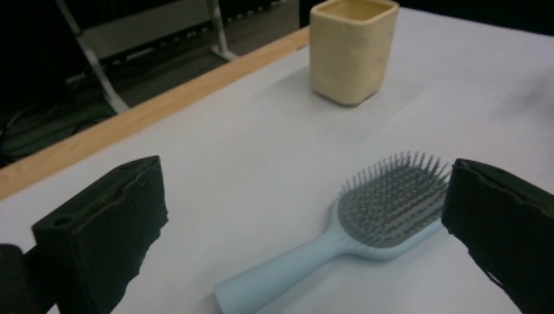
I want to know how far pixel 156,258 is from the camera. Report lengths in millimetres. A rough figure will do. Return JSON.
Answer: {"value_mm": 244}
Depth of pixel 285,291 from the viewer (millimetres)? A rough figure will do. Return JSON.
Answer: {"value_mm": 211}
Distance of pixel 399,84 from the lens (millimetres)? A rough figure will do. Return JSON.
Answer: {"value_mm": 411}
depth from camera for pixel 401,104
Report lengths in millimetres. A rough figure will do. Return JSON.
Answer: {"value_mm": 377}
